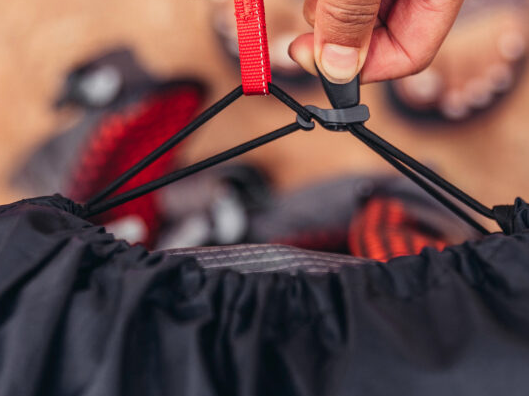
Query: Before the grasp: does the black cord lock fit within a 0.05 meters grip aperture? (Y/N)
Result: Y.
